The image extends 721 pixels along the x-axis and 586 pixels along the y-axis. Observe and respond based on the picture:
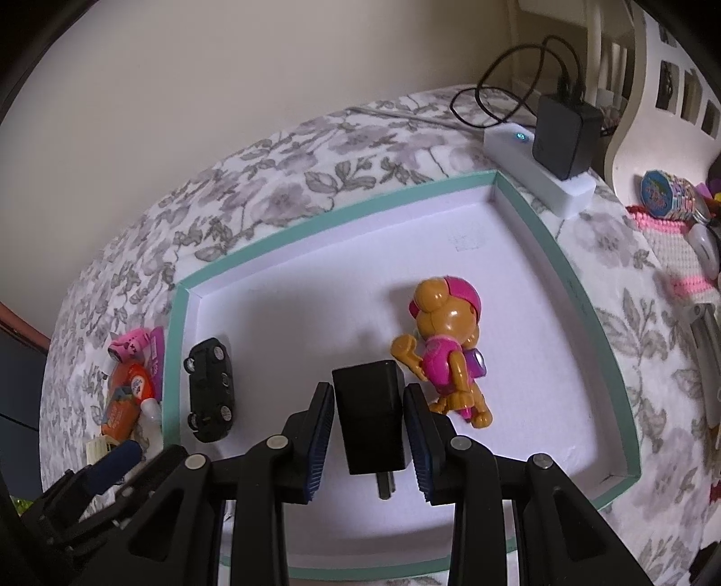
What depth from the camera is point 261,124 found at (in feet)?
1.210

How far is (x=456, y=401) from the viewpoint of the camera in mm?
112

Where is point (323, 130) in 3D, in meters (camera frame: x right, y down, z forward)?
(-0.059, -0.263, 0.323)

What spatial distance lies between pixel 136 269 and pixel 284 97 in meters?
0.366

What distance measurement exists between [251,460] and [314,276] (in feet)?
0.528

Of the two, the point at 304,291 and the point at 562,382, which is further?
the point at 304,291

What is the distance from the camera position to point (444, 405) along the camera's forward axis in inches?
4.61

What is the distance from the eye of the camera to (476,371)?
0.132m

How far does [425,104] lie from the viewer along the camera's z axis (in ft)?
0.998

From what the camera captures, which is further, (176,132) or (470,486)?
(176,132)

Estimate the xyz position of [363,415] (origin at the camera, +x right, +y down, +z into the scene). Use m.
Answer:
(-0.001, 0.043, 0.117)

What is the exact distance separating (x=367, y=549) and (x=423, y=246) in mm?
207

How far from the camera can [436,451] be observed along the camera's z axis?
73mm

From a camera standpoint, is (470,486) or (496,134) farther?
(496,134)

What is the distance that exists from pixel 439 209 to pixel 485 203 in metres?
0.042

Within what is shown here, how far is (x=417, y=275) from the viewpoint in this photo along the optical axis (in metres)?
0.188

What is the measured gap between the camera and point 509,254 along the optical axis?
177 mm
